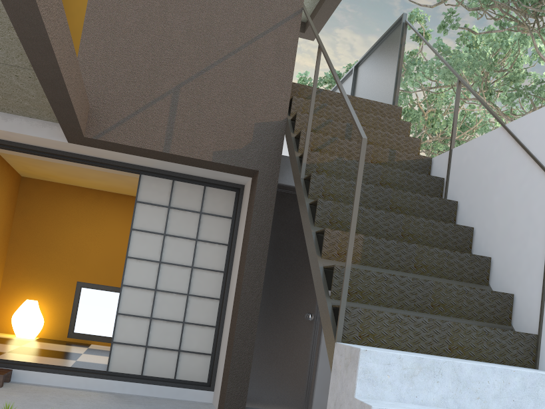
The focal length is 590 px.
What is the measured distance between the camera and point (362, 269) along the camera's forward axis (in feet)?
10.5

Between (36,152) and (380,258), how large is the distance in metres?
3.37

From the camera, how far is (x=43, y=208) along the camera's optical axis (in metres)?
7.83

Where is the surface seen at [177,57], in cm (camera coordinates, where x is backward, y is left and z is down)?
(-493, 78, -120)

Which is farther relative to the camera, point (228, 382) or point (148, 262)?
point (148, 262)

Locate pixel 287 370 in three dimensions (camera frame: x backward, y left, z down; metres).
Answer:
(-5.17, -0.14, 1.49)

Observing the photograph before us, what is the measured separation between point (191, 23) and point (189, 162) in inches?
45.0

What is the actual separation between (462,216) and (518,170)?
62cm

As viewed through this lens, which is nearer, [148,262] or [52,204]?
[148,262]

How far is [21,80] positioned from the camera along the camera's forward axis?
13.2 ft

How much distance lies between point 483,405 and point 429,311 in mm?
714

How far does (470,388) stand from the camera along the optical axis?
262cm

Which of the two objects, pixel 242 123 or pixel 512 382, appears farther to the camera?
pixel 242 123

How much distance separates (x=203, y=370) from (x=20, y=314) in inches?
123

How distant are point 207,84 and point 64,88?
5.11ft

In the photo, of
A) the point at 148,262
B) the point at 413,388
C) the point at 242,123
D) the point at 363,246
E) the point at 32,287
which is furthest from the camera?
the point at 32,287

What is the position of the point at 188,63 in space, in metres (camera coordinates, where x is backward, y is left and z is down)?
(-4.95, 0.69, -1.15)

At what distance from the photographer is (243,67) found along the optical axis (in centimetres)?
505

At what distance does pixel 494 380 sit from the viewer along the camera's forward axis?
266 centimetres

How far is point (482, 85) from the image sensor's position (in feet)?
22.6

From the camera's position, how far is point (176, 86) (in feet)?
16.1

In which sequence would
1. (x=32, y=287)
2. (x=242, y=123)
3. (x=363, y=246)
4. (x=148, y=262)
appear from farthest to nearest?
(x=32, y=287) → (x=148, y=262) → (x=242, y=123) → (x=363, y=246)

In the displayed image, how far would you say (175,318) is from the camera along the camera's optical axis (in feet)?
17.6
